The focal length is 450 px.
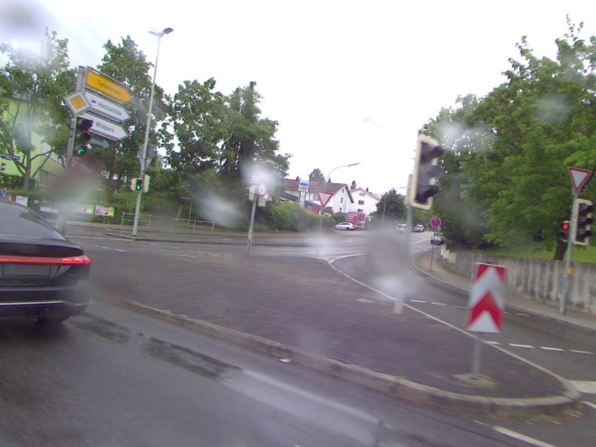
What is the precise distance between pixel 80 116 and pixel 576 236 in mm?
13680

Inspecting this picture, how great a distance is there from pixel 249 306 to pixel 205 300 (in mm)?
771

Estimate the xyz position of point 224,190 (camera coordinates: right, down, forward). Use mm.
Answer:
(-6720, -2911, 42900)

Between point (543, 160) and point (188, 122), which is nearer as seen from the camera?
point (543, 160)

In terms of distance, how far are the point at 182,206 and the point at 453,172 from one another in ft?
81.9

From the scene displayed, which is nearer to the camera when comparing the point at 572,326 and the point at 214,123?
the point at 572,326

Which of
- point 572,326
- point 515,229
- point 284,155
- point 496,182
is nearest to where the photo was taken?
point 572,326

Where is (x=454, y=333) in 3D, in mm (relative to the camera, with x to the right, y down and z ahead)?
(2741, 1844, 7654)

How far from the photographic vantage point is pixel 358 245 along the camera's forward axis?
157 feet

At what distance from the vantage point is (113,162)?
39.7 m

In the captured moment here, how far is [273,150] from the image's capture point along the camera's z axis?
1877 inches

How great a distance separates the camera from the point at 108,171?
41612mm

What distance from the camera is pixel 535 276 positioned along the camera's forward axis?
56.3ft

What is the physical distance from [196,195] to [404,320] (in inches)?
1529

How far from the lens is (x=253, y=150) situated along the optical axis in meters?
49.0

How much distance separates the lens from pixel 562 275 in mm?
15697

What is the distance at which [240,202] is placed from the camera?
4847 centimetres

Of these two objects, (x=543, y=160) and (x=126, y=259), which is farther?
(x=543, y=160)

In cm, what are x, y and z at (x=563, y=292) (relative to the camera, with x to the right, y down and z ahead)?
(963, 239, 1554)

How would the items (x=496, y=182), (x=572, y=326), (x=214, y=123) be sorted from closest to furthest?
(x=572, y=326) → (x=496, y=182) → (x=214, y=123)

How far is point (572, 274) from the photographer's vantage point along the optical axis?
43.7 ft

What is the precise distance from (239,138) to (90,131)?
3862 centimetres

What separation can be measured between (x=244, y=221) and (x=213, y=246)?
25994 mm
